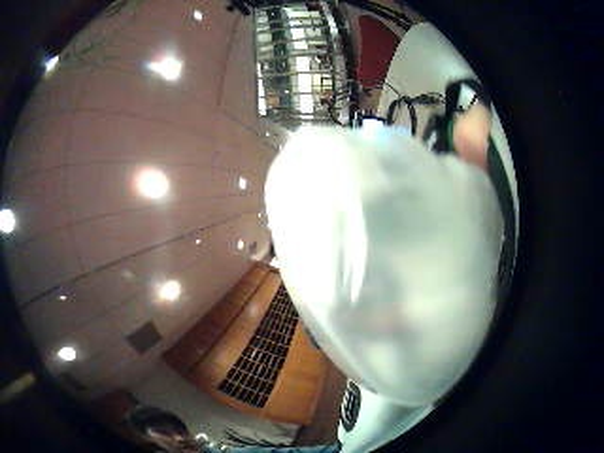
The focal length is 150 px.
what depth is pixel column 195, row 297 at
Round it.
2.6 m
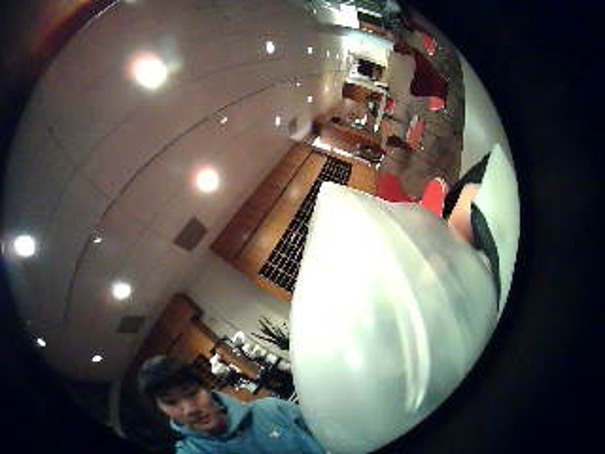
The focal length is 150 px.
what depth is pixel column 256, row 195 at
Round it.
3.7 m
